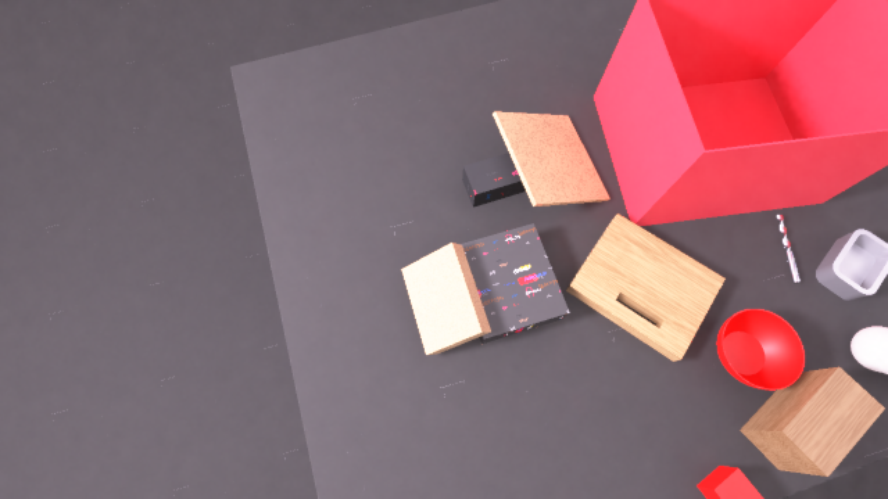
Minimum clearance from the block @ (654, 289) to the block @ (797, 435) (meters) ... 0.095
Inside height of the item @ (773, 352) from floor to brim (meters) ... 0.036
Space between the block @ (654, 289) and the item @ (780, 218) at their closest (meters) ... 0.092
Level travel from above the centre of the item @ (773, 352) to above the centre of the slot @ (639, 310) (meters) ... 0.126
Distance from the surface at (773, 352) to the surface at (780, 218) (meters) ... 0.177
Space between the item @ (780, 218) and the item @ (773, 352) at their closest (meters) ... 0.079
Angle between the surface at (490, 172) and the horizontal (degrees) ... 0
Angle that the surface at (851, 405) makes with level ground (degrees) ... 0
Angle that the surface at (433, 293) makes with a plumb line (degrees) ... 56
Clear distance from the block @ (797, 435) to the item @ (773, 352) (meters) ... 0.008
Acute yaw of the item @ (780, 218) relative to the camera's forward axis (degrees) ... 1
